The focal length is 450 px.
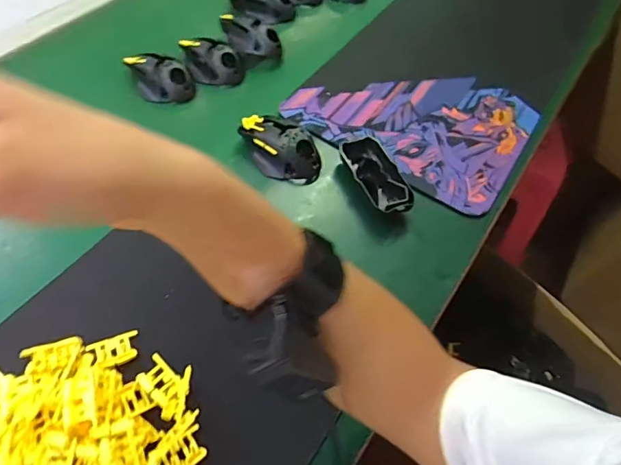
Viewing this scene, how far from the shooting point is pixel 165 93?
2.009 ft

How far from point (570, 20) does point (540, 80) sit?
11.3 cm

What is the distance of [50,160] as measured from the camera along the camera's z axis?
0.156 metres

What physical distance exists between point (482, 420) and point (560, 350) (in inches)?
30.48

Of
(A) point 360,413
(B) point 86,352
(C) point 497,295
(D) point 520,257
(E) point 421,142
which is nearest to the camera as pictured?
(A) point 360,413

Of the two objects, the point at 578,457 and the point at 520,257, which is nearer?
the point at 578,457

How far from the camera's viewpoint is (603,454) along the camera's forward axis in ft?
0.738

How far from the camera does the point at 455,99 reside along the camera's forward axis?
0.654 meters

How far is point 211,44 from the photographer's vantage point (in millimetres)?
653

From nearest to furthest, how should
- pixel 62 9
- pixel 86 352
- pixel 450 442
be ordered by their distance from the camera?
pixel 450 442
pixel 86 352
pixel 62 9

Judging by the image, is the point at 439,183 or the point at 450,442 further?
the point at 439,183

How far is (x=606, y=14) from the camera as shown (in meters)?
0.872

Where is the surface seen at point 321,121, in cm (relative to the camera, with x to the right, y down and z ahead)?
(1.4, -14.8, 60.7)

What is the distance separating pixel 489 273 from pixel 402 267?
45.6 centimetres

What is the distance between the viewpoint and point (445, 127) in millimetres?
629

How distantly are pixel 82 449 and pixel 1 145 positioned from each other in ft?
0.891

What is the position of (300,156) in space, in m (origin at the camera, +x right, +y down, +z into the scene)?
(-0.013, -0.094, 0.552)

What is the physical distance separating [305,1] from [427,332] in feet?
2.231

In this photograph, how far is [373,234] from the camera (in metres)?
0.552

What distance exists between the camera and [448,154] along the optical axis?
60.2 cm

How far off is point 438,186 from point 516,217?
2.063 feet

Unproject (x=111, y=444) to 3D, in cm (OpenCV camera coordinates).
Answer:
(-15.3, 16.3, 33.9)

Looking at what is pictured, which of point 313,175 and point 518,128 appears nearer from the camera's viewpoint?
point 313,175
